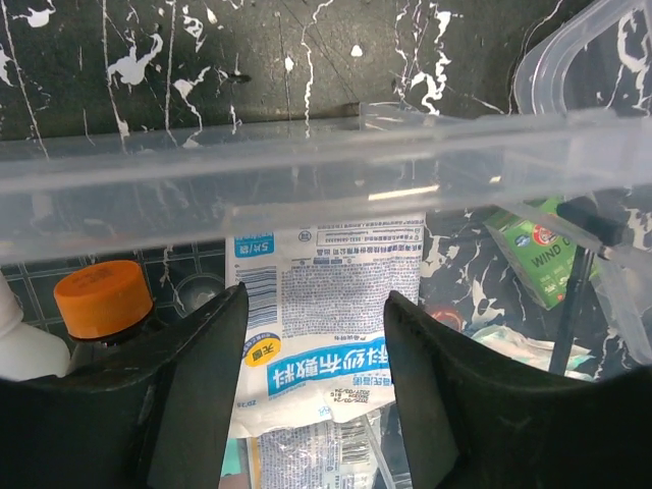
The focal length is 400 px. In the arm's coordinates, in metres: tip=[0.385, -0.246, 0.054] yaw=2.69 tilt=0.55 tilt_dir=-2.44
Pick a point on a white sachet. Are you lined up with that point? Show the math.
White sachet: pixel (326, 256)
Spot straight below the gripper: (304, 278)
Error right in the picture ~ 0.009 m
Error up in the picture ~ 0.010 m
Picture right, in the arm's axes = (cos(yaw), sin(yaw)) = (cos(2.69), sin(2.69)) = (-0.900, 0.436)
Picture up, in the arm's axes = (-sin(yaw), cos(yaw)) = (-0.436, -0.900)
Move = error right * picture right + error up * picture up = 0.009 * (-0.900, 0.436) + 0.010 * (-0.436, -0.900) = (-0.012, -0.005) m
Target = tip + move = (0.385, -0.246) + (-0.012, -0.005) = (0.373, -0.251) m
Distance to move = sqrt((-0.012)**2 + (-0.005)**2) = 0.013 m
Lined up (within 0.02 m)? 0.013 < 0.02, so yes
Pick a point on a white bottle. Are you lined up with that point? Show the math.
White bottle: pixel (22, 351)
Spot straight below the gripper: (304, 278)
Error right in the picture ~ -0.102 m
Error up in the picture ~ -0.012 m
Picture right, in the arm's axes = (cos(yaw), sin(yaw)) = (cos(2.69), sin(2.69)) = (-0.900, 0.436)
Picture up, in the arm's axes = (-sin(yaw), cos(yaw)) = (-0.436, -0.900)
Move = error right * picture right + error up * picture up = -0.102 * (-0.900, 0.436) + (-0.012) * (-0.436, -0.900) = (0.097, -0.034) m
Target = tip + move = (0.385, -0.246) + (0.097, -0.034) = (0.482, -0.280) m
Distance to move = sqrt(0.097**2 + (-0.034)**2) = 0.103 m
Lined up (within 0.02 m)? 0.103 >= 0.02, so no
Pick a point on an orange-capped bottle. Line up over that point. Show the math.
Orange-capped bottle: pixel (103, 297)
Spot straight below the gripper: (304, 278)
Error right in the picture ~ -0.071 m
Error up in the picture ~ 0.009 m (as if seen from straight overhead; perspective puts the point's pixel below the landing spot)
Picture right, in the arm's axes = (cos(yaw), sin(yaw)) = (cos(2.69), sin(2.69)) = (-0.900, 0.436)
Picture up, in the arm's axes = (-sin(yaw), cos(yaw)) = (-0.436, -0.900)
Move = error right * picture right + error up * picture up = -0.071 * (-0.900, 0.436) + 0.009 * (-0.436, -0.900) = (0.060, -0.039) m
Target = tip + move = (0.385, -0.246) + (0.060, -0.039) = (0.445, -0.285) m
Distance to move = sqrt(0.060**2 + (-0.039)**2) = 0.072 m
Lined up to begin with (within 0.02 m)? 0.072 >= 0.02, so no
